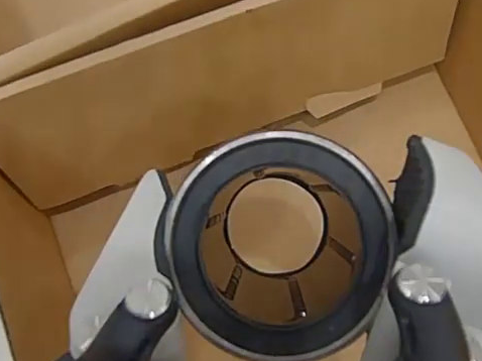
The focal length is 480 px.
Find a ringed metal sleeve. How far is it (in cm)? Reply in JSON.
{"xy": [188, 258], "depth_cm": 10.7}
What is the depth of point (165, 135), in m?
0.201
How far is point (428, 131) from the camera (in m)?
0.226
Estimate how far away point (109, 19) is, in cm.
16.9
